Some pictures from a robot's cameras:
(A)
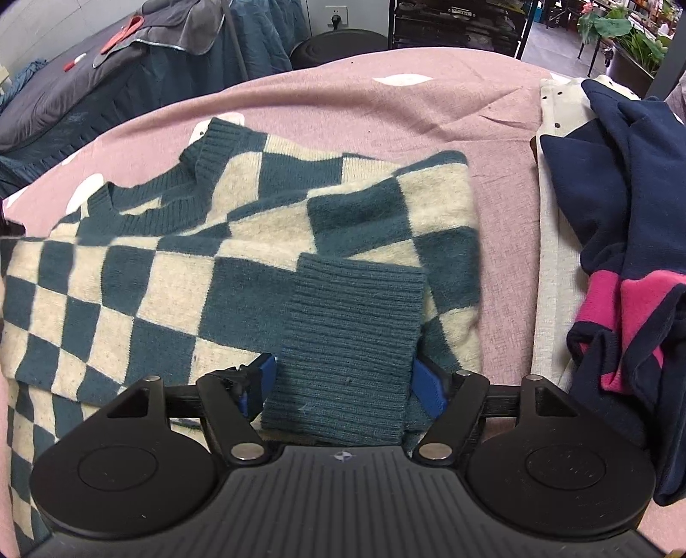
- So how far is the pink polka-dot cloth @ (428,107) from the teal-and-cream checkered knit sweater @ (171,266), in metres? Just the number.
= 0.214
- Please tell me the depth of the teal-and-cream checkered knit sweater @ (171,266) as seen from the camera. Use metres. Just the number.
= 0.185
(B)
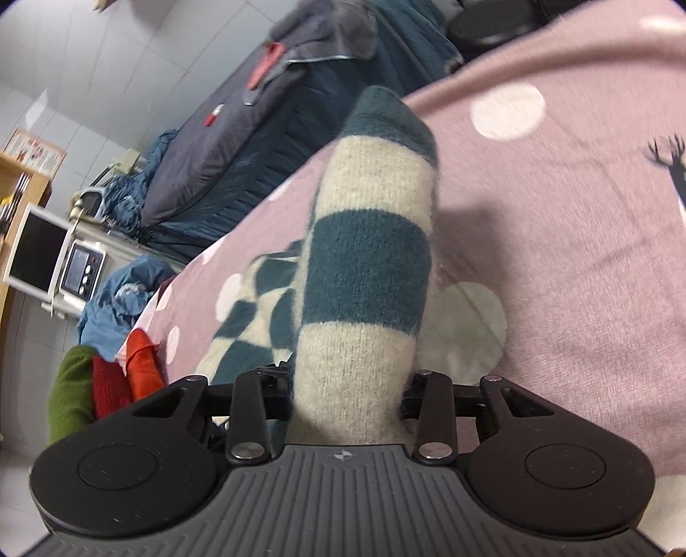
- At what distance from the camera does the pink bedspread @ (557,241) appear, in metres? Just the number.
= 0.158
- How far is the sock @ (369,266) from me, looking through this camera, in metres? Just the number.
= 0.091
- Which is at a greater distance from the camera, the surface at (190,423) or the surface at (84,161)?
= surface at (84,161)
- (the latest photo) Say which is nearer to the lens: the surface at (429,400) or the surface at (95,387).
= surface at (429,400)
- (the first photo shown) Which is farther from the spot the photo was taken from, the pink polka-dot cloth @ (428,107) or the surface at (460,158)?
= pink polka-dot cloth @ (428,107)
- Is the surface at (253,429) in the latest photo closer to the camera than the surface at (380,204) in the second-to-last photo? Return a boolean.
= true
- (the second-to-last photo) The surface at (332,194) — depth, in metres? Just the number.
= 0.180
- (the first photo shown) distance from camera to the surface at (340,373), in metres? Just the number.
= 0.145
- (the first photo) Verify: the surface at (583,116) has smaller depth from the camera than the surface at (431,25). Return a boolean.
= true
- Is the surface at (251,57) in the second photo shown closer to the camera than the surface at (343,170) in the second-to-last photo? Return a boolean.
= false
